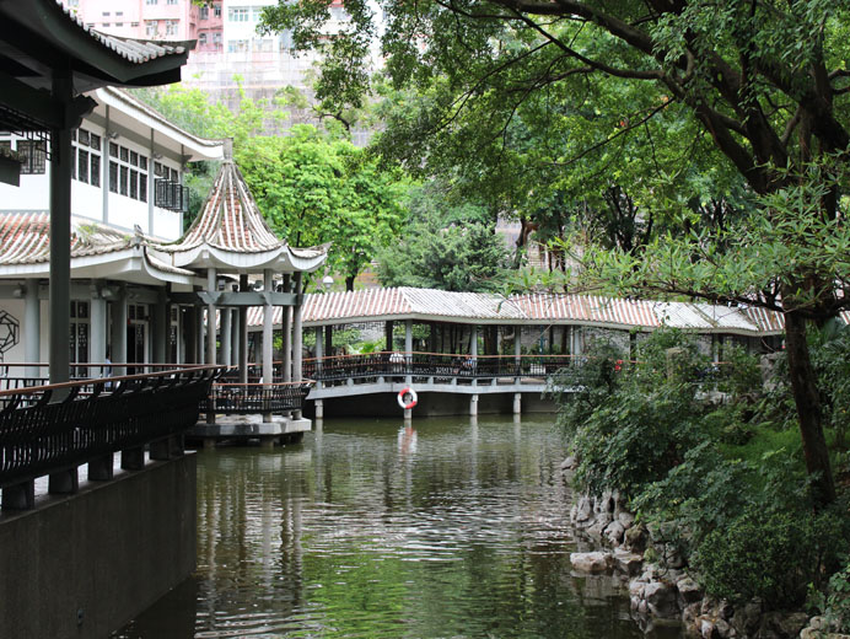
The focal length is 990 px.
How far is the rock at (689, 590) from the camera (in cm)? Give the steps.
Endpoints: (688, 576), (688, 605)
Real span ≈ 27.8 cm
Span in the image = 605 - 576 = 29 px
Distance from the camera = focal length * real span / span in the image = 990 * 27.8 / 29 = 949.0 cm
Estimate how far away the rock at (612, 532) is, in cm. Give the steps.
Endpoints: (622, 524), (608, 540)
Real span ≈ 27.3 cm
Span in the image = sqrt((622 - 608)^2 + (540 - 524)^2) = 21 px
Distance from the camera = focal length * real span / span in the image = 990 * 27.3 / 21 = 1287.0 cm
